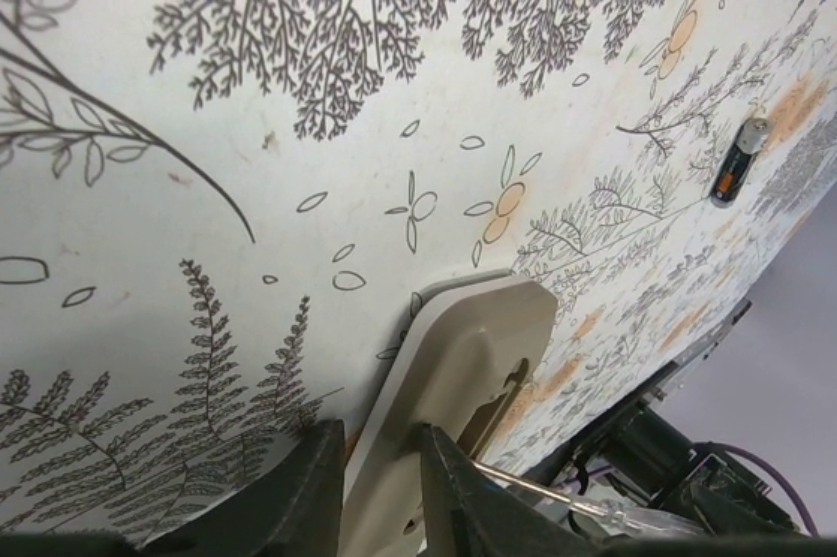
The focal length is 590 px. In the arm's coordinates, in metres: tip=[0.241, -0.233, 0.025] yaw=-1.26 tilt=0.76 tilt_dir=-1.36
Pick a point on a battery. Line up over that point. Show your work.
Battery: at (755, 131)
Going straight down, the gripper lands at: (381, 435)
Offset right in the picture ≈ 0.190 m
Offset up in the picture ≈ 0.006 m
Picture right, in the arm's axes = (cos(yaw), sin(yaw)) = (cos(-1.26), sin(-1.26)) = (0.306, -0.952)
Picture up, in the arm's axes = (-sin(yaw), cos(yaw)) = (0.952, 0.306)
Move = offset right · picture right + offset up · picture up = 0.190 · (0.306, -0.952) + 0.006 · (0.952, 0.306) = (0.064, -0.179) m
Goal = tip + move = (0.241, -0.233) + (0.064, -0.179) = (0.305, -0.412) m
Distance to move = √(0.064² + (-0.179)²) = 0.190 m
Lined up before the move (within 0.02 m)? 0.190 ≥ 0.02, so no
